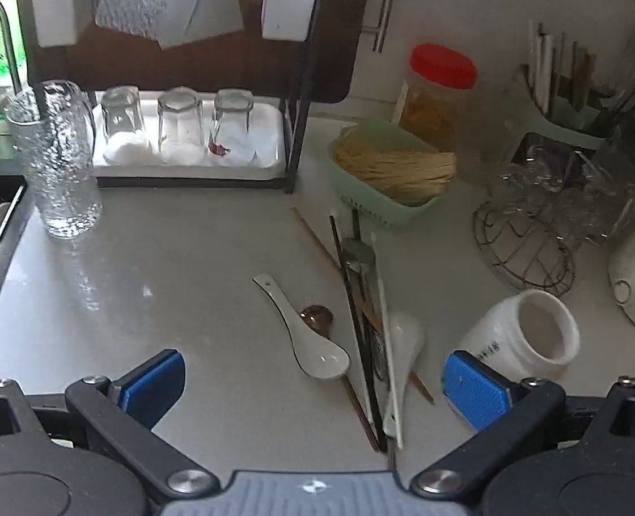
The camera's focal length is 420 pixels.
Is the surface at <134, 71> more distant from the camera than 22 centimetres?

yes

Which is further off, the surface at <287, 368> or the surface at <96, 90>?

the surface at <96, 90>

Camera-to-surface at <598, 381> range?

about 42.6 centimetres

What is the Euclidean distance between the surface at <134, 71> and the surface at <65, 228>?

about 20.1 centimetres

